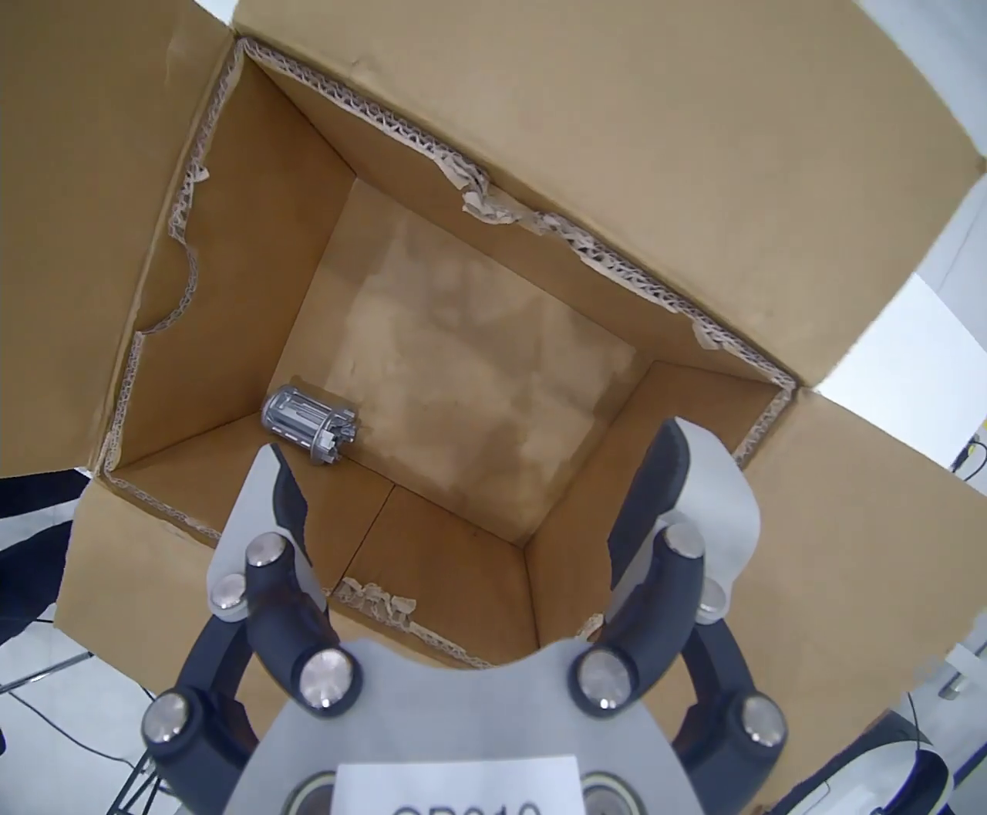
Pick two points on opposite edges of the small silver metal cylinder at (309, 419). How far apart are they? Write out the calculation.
Actual size ≈ 7.1 cm
Edge pixels: (272, 393), (344, 443)
Apparent size = √((344 - 272)² + (443 - 393)²) = 88 px
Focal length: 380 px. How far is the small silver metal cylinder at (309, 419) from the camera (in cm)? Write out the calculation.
Depth = focal length · actual size / apparent size = 380 · 7.1 / 88 = 30.7 cm
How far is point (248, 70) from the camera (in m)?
0.16
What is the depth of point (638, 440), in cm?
28.7
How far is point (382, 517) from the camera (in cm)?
30.4
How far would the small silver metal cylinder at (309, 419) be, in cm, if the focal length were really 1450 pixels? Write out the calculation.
Depth = focal length · actual size / apparent size = 1450 · 7.1 / 88 = 117.0 cm
